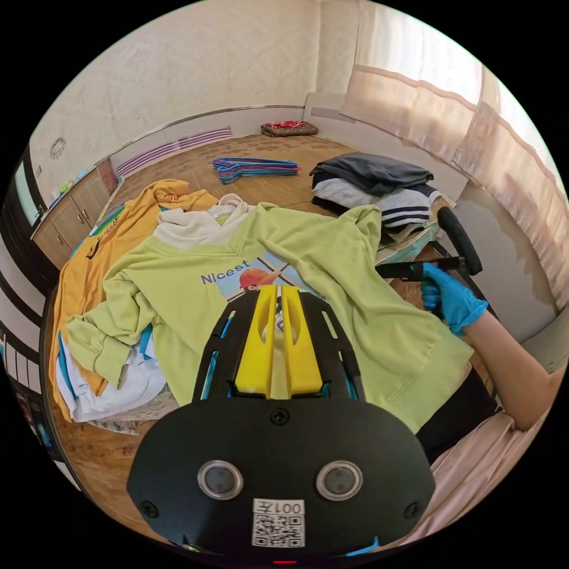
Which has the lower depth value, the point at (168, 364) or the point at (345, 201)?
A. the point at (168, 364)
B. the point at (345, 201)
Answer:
A.
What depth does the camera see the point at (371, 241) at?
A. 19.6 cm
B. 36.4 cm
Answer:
B.
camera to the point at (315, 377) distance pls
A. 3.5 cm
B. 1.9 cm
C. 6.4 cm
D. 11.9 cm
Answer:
C.
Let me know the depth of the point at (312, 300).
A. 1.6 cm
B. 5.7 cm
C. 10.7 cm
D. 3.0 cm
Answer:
C.
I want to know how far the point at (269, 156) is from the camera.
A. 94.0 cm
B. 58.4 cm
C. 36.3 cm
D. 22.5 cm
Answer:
A.
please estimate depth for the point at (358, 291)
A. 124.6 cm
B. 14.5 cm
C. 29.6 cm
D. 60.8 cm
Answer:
C.
